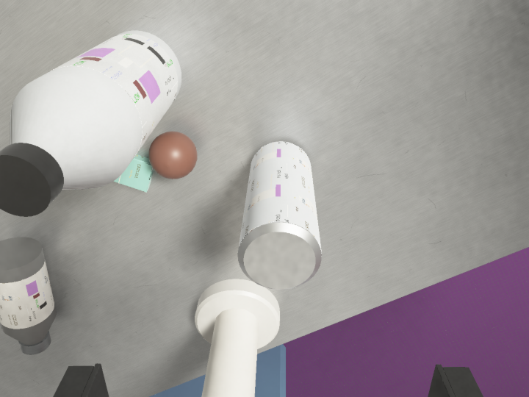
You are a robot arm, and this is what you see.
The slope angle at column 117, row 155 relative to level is 63 degrees.
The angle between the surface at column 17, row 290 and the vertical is 63 degrees.
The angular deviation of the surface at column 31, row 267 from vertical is 25 degrees.
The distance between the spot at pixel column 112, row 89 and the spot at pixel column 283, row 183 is 128 mm.
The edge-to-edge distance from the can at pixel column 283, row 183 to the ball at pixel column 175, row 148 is 45 mm.
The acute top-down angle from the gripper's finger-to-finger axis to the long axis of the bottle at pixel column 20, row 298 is 85 degrees.
